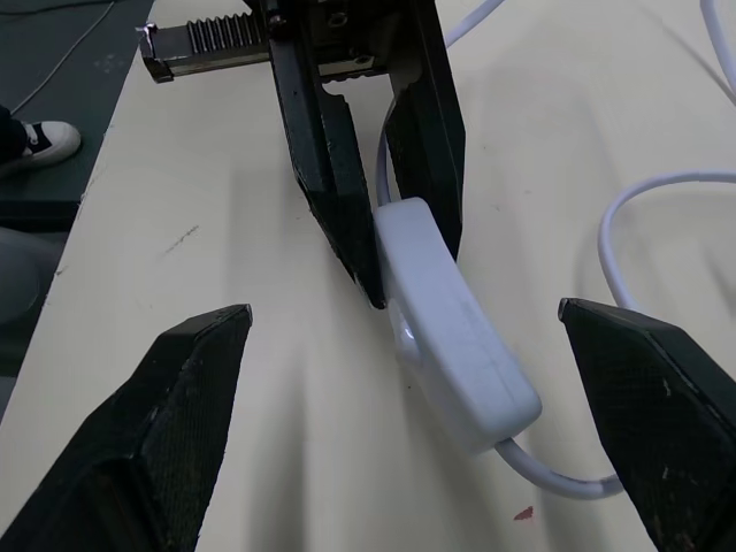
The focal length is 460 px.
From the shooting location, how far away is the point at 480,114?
8.41 inches

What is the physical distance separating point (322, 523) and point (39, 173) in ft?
4.046

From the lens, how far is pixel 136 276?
6.85 inches

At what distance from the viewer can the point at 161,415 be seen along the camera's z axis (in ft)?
0.202

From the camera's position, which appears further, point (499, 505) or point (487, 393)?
point (499, 505)

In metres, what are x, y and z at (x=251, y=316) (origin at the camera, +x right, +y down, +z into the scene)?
(-0.025, 0.009, 0.100)

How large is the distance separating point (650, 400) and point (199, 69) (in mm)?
129

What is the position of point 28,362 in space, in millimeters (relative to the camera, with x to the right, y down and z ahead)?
(-117, 31, 158)

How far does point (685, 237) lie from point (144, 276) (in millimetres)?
219

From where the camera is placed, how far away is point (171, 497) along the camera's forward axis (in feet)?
0.207

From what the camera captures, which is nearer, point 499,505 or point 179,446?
point 179,446

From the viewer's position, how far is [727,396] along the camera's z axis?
6.2 cm

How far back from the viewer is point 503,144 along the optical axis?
8.13 inches

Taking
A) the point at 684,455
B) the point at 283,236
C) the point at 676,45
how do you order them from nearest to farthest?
the point at 684,455 < the point at 283,236 < the point at 676,45

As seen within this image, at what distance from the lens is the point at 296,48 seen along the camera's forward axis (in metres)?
0.108

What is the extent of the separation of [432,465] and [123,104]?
8.12 inches

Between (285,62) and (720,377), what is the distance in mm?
106

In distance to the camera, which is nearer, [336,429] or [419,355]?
[419,355]

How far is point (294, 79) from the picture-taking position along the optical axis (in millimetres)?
108

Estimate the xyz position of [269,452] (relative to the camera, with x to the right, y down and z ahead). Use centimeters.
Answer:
(-3.0, 5.7, 14.6)

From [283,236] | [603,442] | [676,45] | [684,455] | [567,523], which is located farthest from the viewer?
[676,45]

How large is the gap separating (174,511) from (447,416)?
0.052 metres

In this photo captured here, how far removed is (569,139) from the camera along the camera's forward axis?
8.26 inches
